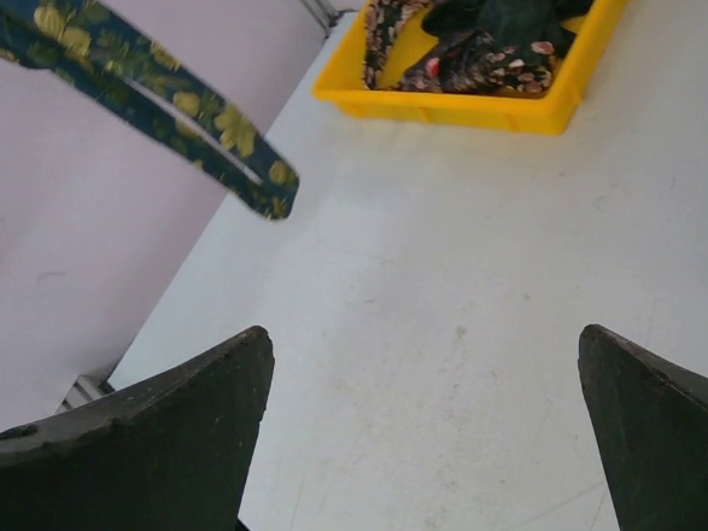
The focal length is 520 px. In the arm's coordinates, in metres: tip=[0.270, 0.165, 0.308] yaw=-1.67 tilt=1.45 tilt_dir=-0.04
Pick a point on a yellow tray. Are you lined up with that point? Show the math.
Yellow tray: pixel (508, 114)
Going straight down, the gripper lands at: (625, 486)
Error right in the picture ≈ -0.035 m
Error up in the picture ≈ 0.348 m
Picture right, in the arm's axes = (cos(yaw), sin(yaw)) = (cos(-1.67), sin(-1.67)) = (-0.099, -0.995)
Picture up, in the arm's axes = (-sin(yaw), cos(yaw)) = (0.995, -0.099)
Move = error right · picture right + error up · picture up = -0.035 · (-0.099, -0.995) + 0.348 · (0.995, -0.099) = (0.350, 0.000) m
Goal = tip + move = (0.270, 0.165) + (0.350, 0.000) = (0.620, 0.165) m
Distance to move = √(0.350² + 0.000²) = 0.350 m
Lined up (within 0.02 m)? 0.350 ≥ 0.02, so no
